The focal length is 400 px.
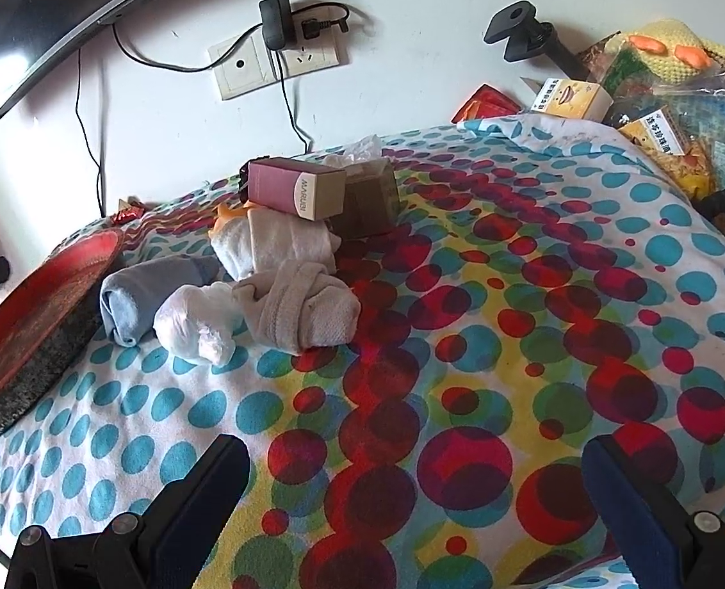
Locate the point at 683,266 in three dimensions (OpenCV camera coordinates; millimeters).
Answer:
(181, -21, 170)

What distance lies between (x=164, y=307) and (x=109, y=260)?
0.189 meters

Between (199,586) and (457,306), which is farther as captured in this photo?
(457,306)

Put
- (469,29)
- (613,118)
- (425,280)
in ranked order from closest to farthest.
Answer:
(425,280), (613,118), (469,29)

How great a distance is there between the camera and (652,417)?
0.115 meters

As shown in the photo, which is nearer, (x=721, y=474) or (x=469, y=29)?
(x=721, y=474)

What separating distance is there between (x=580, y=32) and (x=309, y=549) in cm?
62.6

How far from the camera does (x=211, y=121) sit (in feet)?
1.655

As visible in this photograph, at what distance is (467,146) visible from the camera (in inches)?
16.03

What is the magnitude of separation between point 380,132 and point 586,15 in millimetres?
351

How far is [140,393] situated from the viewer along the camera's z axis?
0.210 metres

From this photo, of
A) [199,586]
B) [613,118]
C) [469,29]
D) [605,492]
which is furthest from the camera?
[469,29]

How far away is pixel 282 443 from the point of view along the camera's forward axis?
0.517 feet

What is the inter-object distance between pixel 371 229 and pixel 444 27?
0.348 metres

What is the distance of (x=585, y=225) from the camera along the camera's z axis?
0.748 ft

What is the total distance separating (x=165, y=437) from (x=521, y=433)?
16.9 cm

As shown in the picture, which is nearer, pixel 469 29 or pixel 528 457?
pixel 528 457

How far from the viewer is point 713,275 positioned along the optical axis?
0.154 m

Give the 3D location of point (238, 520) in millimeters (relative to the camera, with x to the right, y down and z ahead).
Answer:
(-52, 87, 131)

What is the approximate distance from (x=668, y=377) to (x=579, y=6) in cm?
53.1

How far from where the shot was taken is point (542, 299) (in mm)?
185

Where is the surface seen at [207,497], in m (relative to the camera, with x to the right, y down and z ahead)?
(-0.040, 0.049, 0.083)

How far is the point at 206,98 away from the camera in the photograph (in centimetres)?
48.3
